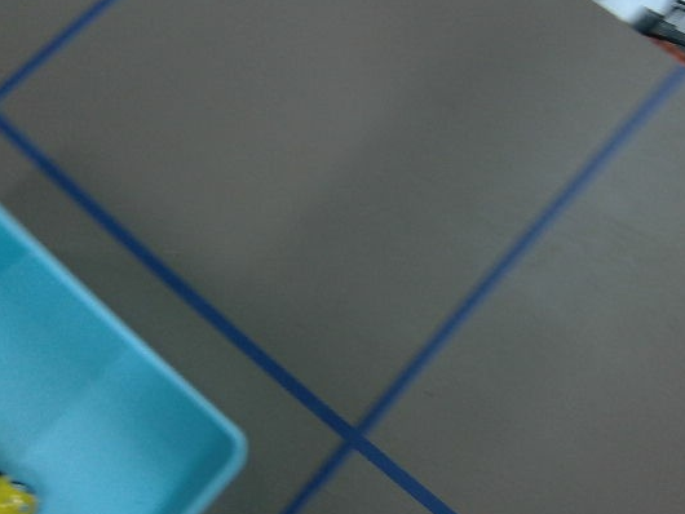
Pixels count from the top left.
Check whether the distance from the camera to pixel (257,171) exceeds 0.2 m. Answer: yes
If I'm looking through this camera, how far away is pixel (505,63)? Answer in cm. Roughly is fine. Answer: 48 cm
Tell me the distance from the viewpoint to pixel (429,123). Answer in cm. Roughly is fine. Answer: 46 cm
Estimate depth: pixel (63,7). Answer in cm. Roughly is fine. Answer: 48 cm
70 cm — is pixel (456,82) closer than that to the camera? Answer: yes
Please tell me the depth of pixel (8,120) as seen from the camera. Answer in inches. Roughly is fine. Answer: 18 in
